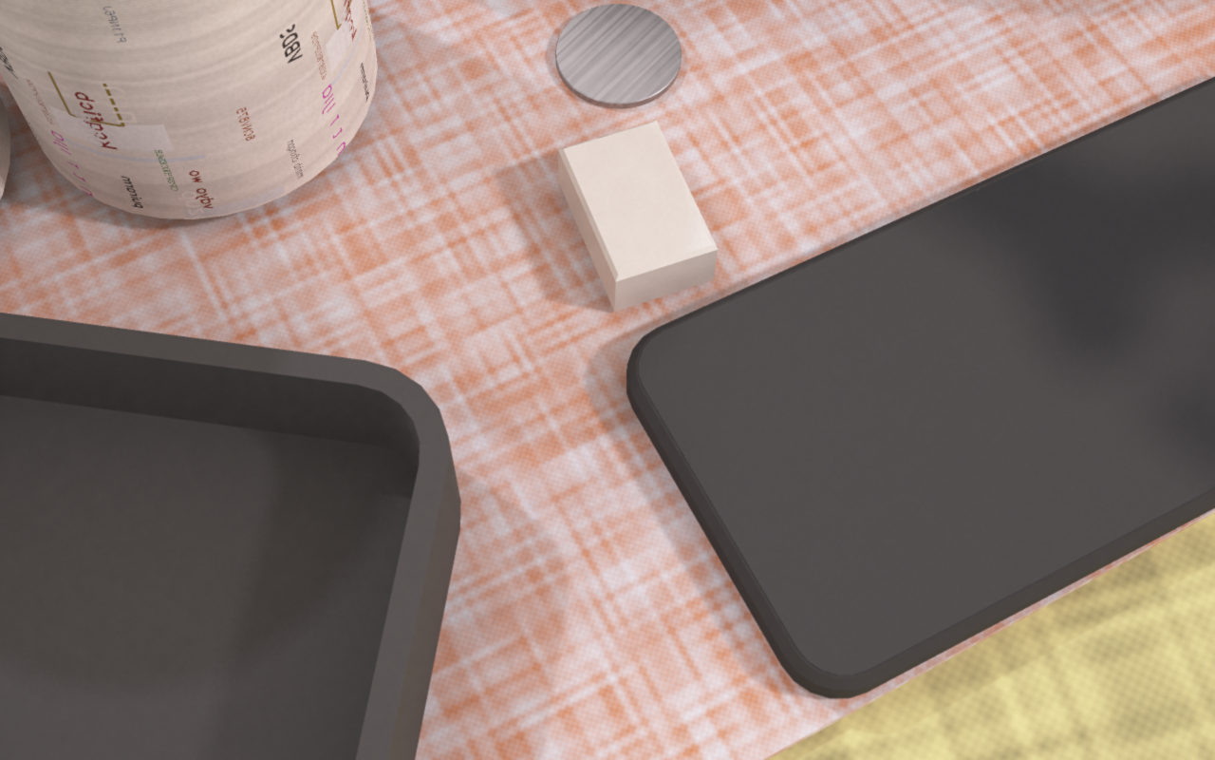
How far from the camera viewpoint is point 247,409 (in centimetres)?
25.0

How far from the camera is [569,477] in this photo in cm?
25.7

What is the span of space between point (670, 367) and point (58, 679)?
0.369ft

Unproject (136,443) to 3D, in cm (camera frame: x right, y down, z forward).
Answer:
(-8.1, 1.1, 25.6)

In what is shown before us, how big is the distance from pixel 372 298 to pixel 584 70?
64 mm

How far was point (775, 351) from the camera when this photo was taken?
0.852 feet

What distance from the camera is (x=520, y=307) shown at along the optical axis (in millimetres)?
272

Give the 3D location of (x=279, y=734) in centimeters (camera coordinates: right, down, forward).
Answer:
(-5.2, 5.6, 23.3)

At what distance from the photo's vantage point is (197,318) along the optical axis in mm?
270

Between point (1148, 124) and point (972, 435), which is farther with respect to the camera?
point (1148, 124)

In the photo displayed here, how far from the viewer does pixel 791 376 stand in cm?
25.7

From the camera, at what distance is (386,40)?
0.984 feet

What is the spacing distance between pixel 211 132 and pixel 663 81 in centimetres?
9.0

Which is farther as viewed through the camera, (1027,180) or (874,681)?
(1027,180)

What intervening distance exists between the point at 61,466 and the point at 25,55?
69 millimetres

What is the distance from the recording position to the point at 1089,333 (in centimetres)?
26.2

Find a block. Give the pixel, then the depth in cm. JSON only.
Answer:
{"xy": [636, 216], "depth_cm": 26.7}

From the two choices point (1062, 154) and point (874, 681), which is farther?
point (1062, 154)
